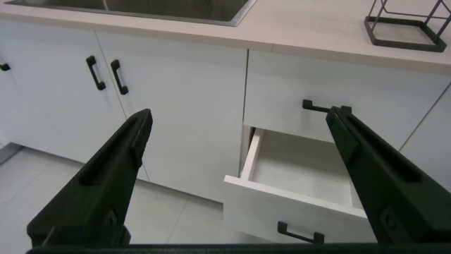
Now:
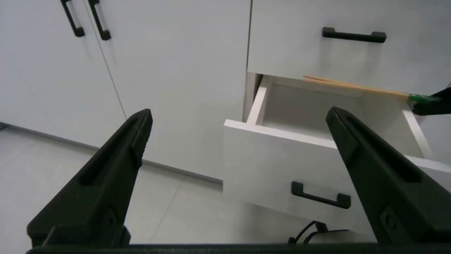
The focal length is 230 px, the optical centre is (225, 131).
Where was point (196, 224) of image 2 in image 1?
[199, 241]
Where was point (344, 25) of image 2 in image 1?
[320, 99]
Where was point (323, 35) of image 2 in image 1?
[303, 107]
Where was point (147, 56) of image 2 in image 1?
[159, 107]
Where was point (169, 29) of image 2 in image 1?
[178, 90]
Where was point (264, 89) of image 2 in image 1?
[258, 137]
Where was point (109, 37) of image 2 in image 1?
[127, 92]
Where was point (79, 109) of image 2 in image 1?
[96, 141]
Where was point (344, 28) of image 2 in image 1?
[321, 101]
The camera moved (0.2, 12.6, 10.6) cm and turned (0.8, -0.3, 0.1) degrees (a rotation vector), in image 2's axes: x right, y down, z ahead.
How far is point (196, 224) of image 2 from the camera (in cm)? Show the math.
Match in image 1: (199, 241)
Lens distortion: small
Without the rotation = (199, 241) rotated by (-0.8, 0.3, -0.1) degrees = (200, 245)
Parallax in y = 245 − 224 = 21 px
Pixels from centre = 245 − 131 = 114 px
Depth = (focal length × move down − pixels from centre × move ahead) ÷ parallax = (230 × 12.6 − 114 × 10.6) ÷ 21 = (2898 − 1208.4) ÷ 21 = 1689.6 ÷ 21 = 80.5 cm
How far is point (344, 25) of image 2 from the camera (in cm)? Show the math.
Match in image 1: (320, 99)
Lens distortion: small
Without the rotation = (320, 99) rotated by (-0.8, 0.3, -0.1) degrees = (321, 102)
Parallax in y = 102 − 25 = 77 px
Pixels from centre = 102 − 131 = -29 px
Depth = (focal length × move down − pixels from centre × move ahead) ÷ parallax = (230 × 12.6 − (-29) × 10.6) ÷ 77 = (2898 − (-307.4)) ÷ 77 = 3205.4 ÷ 77 = 41.6 cm
